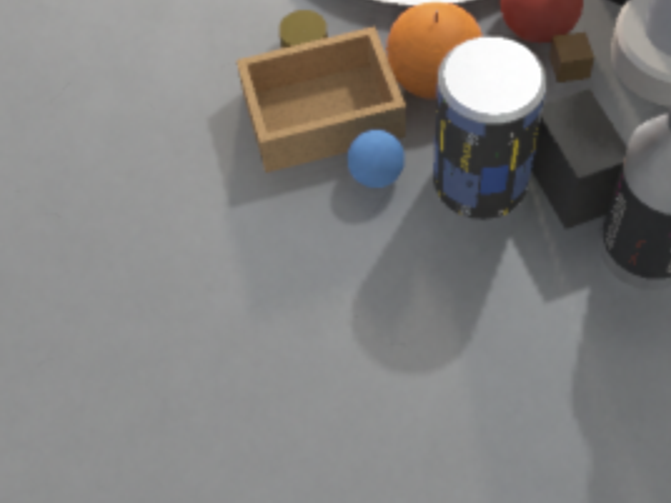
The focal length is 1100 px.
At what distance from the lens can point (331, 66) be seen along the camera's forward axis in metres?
0.805

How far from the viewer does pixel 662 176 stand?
24.41 inches

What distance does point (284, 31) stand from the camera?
81.0 cm

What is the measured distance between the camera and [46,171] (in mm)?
788

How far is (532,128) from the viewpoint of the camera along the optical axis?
671 mm

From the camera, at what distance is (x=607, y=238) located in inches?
28.02

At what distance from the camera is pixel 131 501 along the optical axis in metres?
0.671
